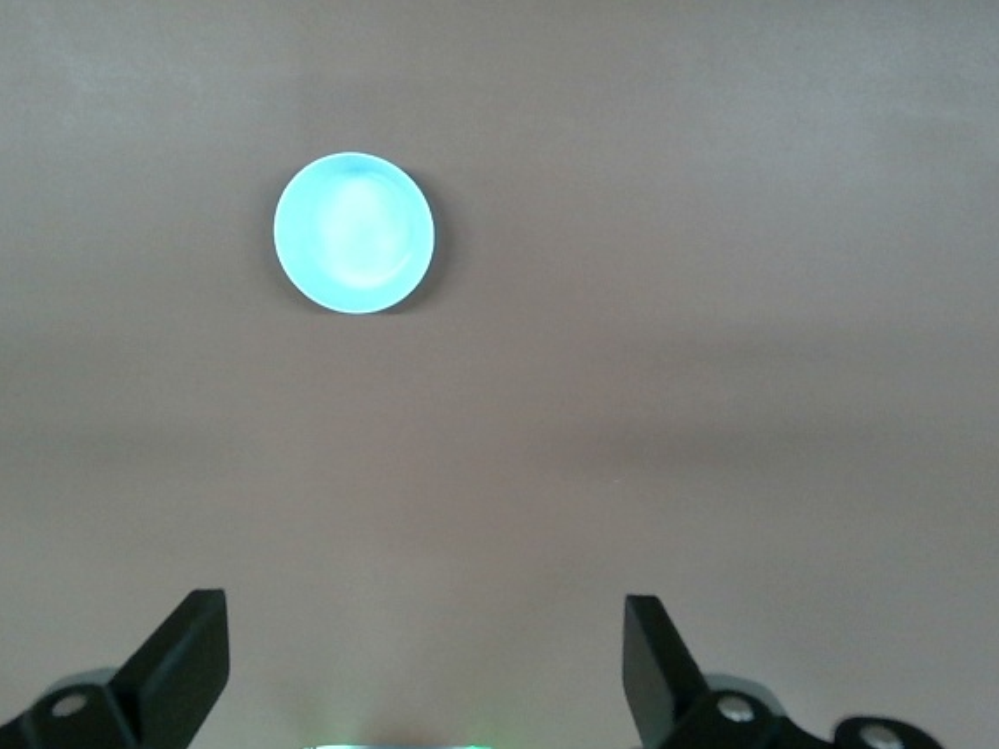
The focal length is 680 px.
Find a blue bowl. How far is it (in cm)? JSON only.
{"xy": [353, 220], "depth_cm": 54.4}
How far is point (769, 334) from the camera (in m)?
0.585
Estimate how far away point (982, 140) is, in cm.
54.9
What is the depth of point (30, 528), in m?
0.605
